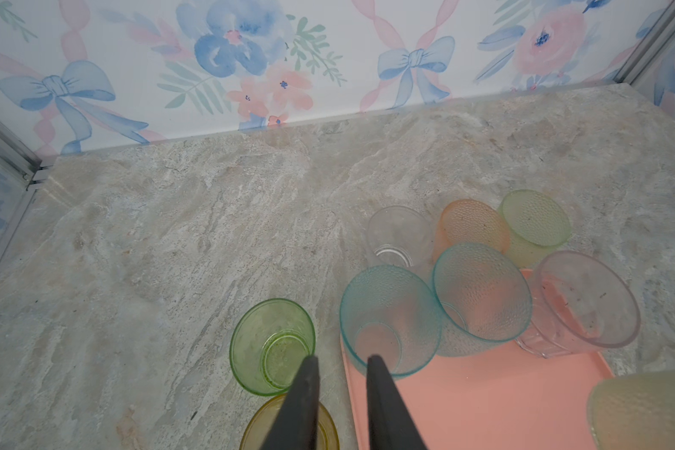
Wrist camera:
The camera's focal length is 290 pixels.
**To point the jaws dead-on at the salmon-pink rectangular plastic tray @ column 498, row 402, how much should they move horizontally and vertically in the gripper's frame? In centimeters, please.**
15.6 centimeters to the right, 20.9 centimeters down

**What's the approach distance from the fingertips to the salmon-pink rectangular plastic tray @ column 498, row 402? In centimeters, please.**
About 11.2 centimeters

